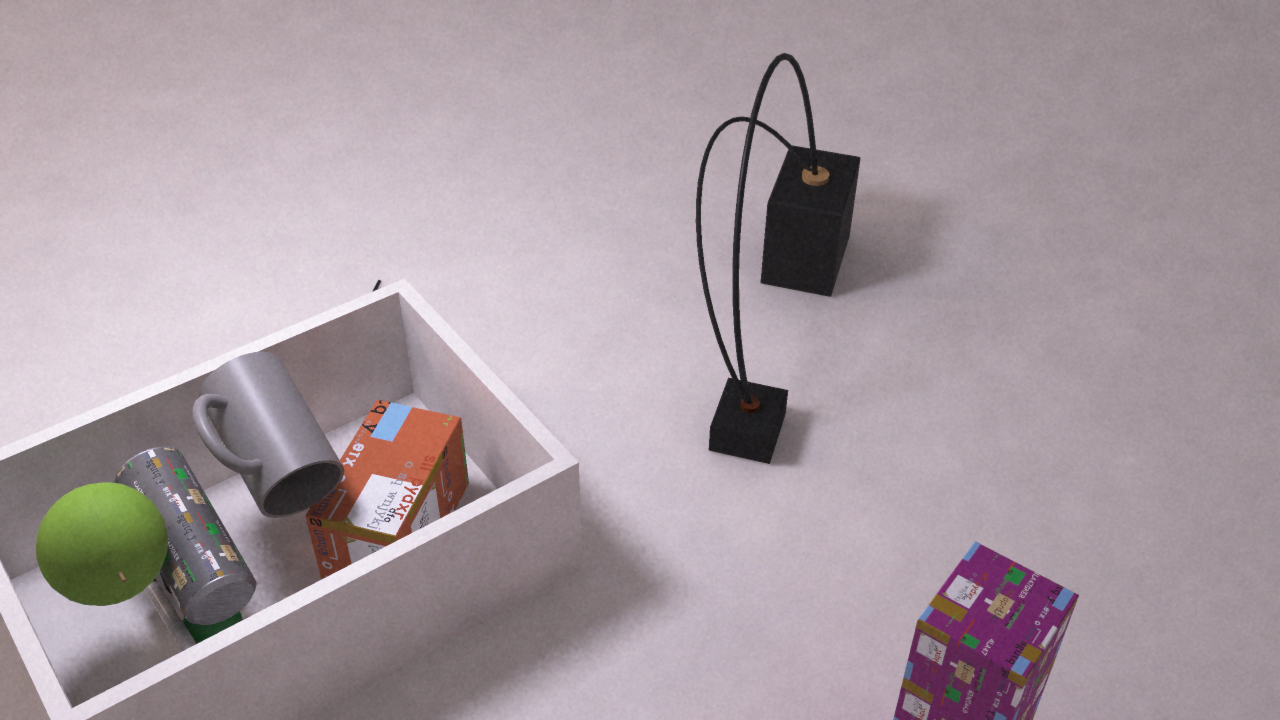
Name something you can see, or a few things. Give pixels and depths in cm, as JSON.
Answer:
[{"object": "box", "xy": [389, 484], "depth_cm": 100.7}]

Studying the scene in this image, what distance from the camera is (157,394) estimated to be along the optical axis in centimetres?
102.3

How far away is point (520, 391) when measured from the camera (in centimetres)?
119.9

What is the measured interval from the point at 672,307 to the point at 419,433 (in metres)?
0.332

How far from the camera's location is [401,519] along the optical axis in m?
0.982

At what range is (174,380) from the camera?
3.391 ft

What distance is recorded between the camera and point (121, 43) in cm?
164.5

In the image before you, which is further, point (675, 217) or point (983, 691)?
point (675, 217)

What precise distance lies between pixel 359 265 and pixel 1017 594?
775 millimetres

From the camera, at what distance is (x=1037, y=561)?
106.1cm

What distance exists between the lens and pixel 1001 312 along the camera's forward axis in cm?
128.3

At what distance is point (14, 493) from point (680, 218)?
0.688m

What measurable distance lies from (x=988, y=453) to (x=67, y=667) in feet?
2.462

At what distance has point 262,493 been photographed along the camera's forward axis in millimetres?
938

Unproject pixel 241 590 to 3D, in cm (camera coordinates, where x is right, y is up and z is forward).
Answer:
(-28.1, -16.3, 94.4)

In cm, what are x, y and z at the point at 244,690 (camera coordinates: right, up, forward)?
(-26.3, -22.0, 89.0)

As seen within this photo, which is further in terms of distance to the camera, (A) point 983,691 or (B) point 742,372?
(B) point 742,372

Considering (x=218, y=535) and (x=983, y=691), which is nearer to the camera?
(x=983, y=691)
